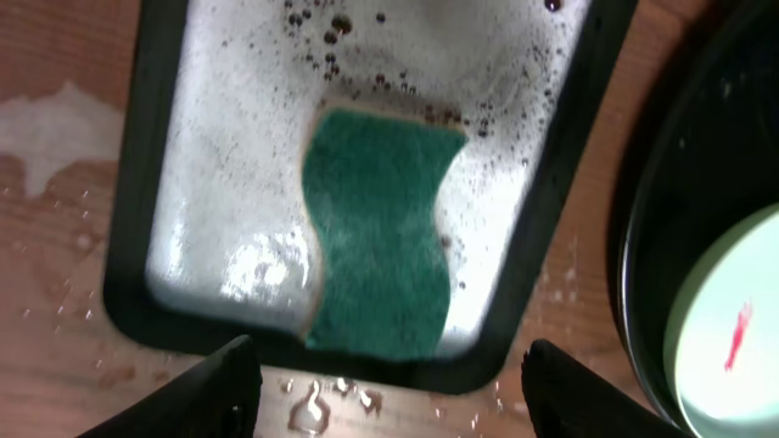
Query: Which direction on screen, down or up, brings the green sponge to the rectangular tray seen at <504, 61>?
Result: Up
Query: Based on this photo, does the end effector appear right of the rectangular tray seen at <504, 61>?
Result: No
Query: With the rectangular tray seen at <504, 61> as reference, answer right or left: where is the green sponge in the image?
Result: Left
